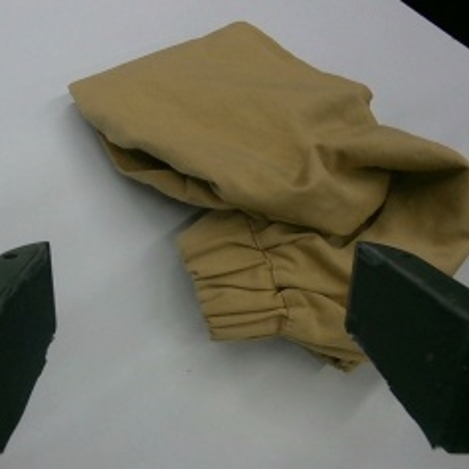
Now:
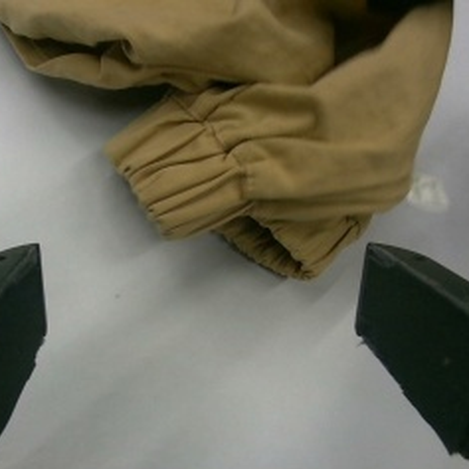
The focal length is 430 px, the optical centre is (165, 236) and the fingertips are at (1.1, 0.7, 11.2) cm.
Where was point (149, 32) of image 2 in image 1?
[235, 182]
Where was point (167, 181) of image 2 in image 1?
[225, 302]
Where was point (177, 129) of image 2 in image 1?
[242, 250]
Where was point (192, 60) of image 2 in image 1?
[269, 209]
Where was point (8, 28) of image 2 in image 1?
[104, 135]
